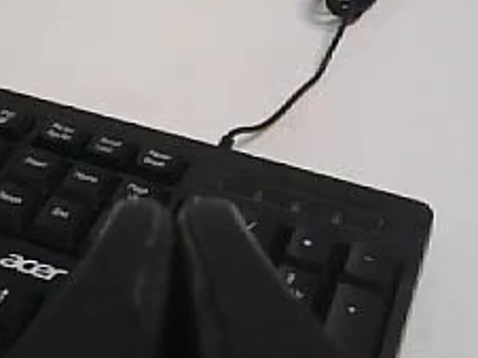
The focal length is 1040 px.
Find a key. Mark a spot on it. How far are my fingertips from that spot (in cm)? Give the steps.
Where the fingertips would meet: at (172, 332), depth: about 12.0 cm
Key: at (356, 318), depth: about 31.1 cm
Forward = object depth - fingertip depth = 31.1 - 12.0 = 19.1 cm
Right of the fingertips: about 5.7 cm
Down from the fingertips: about 4.9 cm
Straight-line distance = sqrt(forward^2 + right^2 + down^2) = sqrt(19.1^2 + 5.7^2 + 4.9^2) = 20.5 cm
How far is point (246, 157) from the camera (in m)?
0.372
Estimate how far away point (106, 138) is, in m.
0.383
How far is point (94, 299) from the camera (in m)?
0.090
